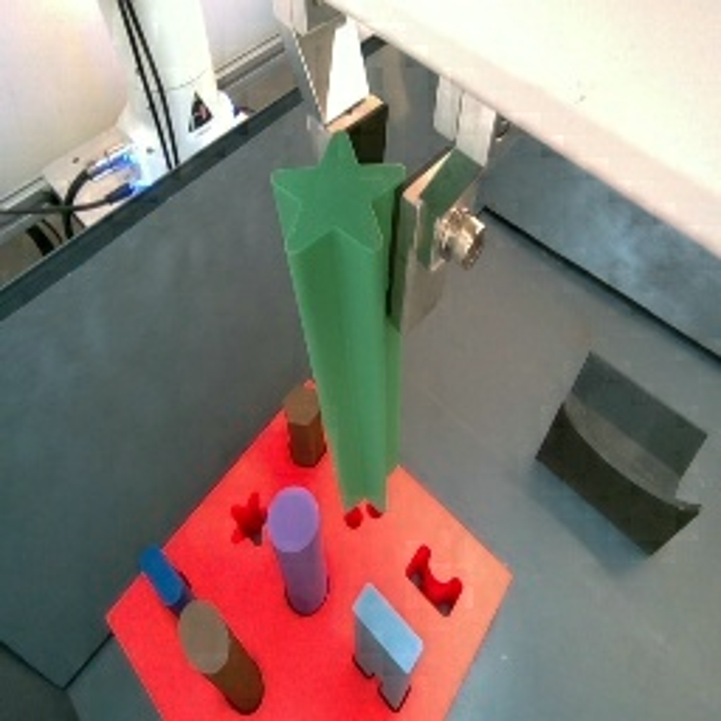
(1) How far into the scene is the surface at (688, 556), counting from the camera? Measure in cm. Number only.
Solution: 40.8
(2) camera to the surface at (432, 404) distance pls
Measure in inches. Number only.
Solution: 19.3
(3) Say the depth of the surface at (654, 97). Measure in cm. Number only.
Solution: 6.3
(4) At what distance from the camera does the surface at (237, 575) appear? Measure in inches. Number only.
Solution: 14.1
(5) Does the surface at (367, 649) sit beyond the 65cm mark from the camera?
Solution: No.
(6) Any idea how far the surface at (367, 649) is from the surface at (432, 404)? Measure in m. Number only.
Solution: 0.253
